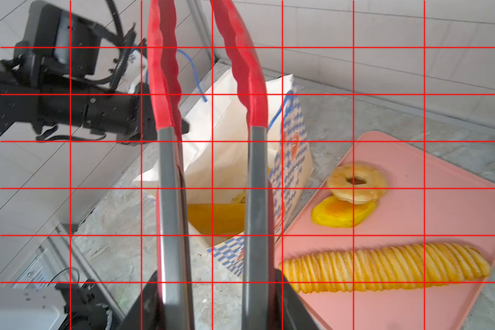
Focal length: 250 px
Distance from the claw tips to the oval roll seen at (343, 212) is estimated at 0.442 m.
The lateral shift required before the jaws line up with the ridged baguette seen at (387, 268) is 0.280 m right.
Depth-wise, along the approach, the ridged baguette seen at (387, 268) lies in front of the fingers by 0.217 m.
